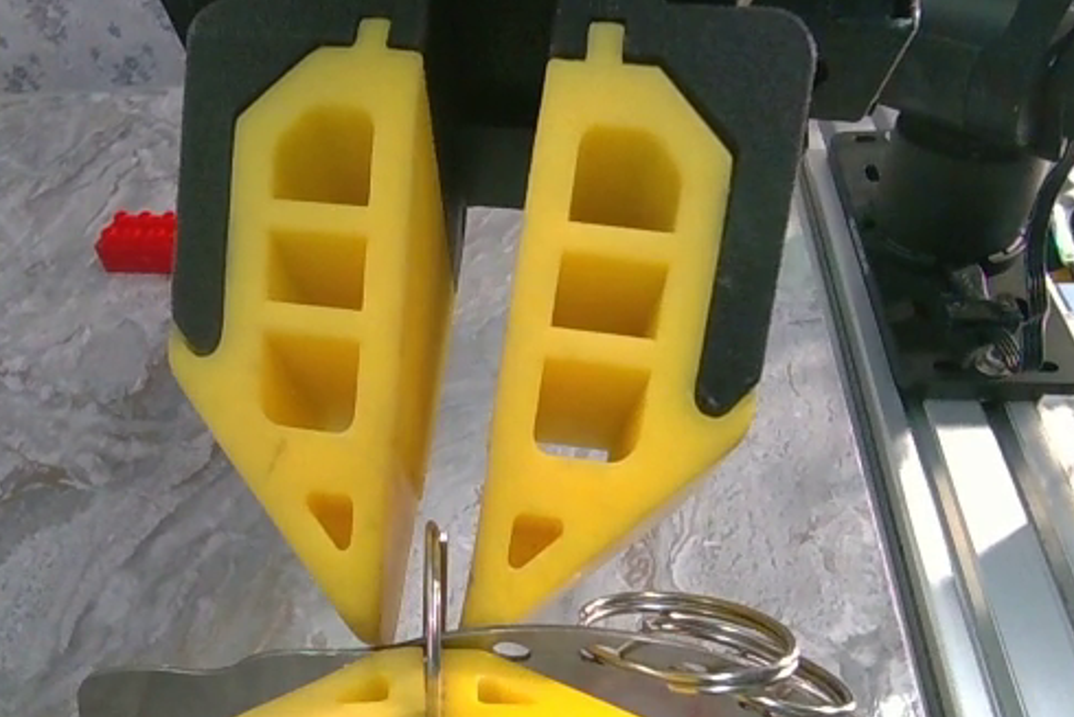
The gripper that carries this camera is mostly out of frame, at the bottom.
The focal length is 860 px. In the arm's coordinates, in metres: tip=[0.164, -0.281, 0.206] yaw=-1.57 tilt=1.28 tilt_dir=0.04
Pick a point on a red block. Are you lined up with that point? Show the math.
Red block: at (134, 244)
Going straight down, the gripper lands: below the image
Error right in the image ≈ -0.192 m
Error up in the image ≈ 0.367 m
Image right, in the arm's axes = (cos(yaw), sin(yaw)) = (cos(-1.57), sin(-1.57)) = (0.001, -1.000)
Image up, in the arm's axes = (-sin(yaw), cos(yaw)) = (1.000, 0.001)
Move = error right × image right + error up × image up = -0.192 × (0.001, -1.000) + 0.367 × (1.000, 0.001) = (0.367, 0.192) m
Goal = tip + move = (0.164, -0.281) + (0.367, 0.192) = (0.531, -0.089) m
Length of the move = √(0.367² + 0.192²) = 0.414 m
Lined up (within 0.02 m)? 0.414 ≥ 0.02, so no
